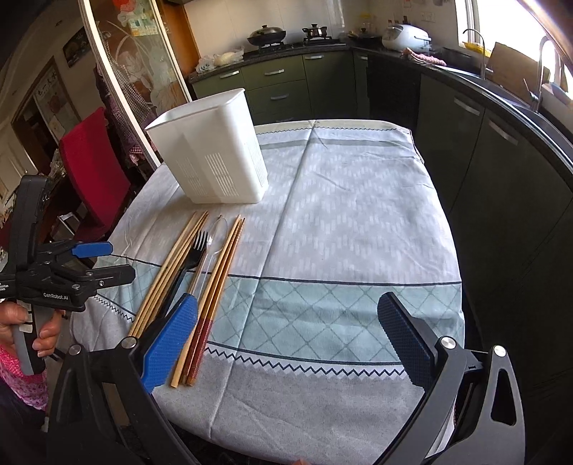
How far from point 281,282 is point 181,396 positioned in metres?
0.179

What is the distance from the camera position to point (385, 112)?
1.135 m

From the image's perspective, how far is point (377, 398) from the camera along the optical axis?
147 millimetres

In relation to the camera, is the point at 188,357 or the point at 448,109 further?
the point at 448,109

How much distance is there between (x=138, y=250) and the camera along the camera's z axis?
326 millimetres

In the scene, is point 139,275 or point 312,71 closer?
point 139,275

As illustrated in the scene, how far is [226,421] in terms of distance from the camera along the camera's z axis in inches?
6.05

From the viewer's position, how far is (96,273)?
0.137 m

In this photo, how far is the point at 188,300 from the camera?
0.101 meters

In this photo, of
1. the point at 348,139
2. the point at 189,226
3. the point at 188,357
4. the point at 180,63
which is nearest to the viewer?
the point at 188,357

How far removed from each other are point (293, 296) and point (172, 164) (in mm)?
254

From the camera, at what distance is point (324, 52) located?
3.990 ft

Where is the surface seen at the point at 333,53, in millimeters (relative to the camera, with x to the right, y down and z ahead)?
(373, -1395, 1221)

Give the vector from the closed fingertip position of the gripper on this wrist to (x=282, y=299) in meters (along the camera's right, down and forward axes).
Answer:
(-0.004, 0.032, 0.100)

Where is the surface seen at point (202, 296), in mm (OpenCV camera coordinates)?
(-99, 73, 248)

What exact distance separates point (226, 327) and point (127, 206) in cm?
133.9

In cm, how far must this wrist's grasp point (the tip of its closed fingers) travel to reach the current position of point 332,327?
10.1

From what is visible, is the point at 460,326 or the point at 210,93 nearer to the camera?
the point at 460,326

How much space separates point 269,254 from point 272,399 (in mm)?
166

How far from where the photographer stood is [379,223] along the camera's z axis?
26.4 centimetres

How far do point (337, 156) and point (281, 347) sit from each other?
31.5 cm

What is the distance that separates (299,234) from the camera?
27.7 centimetres

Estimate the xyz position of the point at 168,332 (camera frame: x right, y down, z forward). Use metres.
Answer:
(-0.049, 0.041, 0.077)

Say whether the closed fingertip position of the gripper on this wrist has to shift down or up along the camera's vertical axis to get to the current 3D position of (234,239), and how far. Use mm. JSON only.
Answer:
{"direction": "up", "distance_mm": 33}

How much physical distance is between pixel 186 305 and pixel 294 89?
1.839 m

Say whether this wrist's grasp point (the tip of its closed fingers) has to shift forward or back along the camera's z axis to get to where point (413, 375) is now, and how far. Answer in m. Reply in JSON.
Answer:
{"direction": "back", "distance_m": 0.065}

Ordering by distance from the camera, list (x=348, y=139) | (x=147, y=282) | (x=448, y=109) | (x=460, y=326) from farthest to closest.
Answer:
(x=448, y=109), (x=348, y=139), (x=147, y=282), (x=460, y=326)
